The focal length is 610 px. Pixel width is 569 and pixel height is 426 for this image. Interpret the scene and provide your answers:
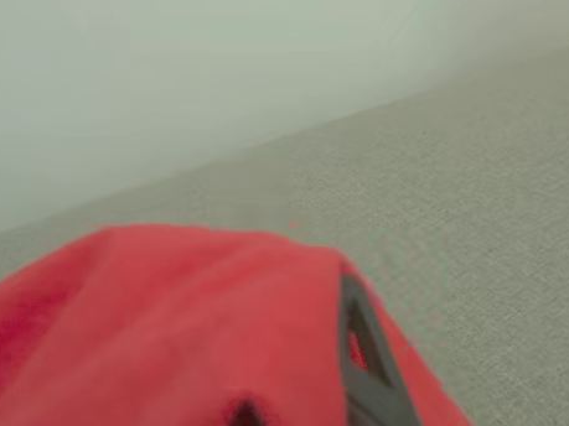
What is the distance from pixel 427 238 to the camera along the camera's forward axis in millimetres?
401

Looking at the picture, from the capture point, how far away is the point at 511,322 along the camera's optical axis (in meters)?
0.33

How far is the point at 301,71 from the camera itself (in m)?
0.80

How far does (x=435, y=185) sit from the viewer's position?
1.491ft

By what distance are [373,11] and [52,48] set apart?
381 mm

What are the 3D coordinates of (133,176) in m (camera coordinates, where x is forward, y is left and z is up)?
(0.755, 0.179, 0.041)

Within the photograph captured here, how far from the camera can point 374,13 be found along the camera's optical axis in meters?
0.81

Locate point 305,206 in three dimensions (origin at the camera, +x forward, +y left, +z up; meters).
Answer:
(0.440, -0.015, 0.004)

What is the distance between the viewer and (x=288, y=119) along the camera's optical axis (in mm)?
826

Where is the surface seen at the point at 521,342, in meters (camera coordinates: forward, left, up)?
(0.318, -0.126, -0.068)

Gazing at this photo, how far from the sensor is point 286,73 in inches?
31.19

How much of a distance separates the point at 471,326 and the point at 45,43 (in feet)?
1.70

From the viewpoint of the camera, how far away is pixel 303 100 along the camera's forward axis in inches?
32.30

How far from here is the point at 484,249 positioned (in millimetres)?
389
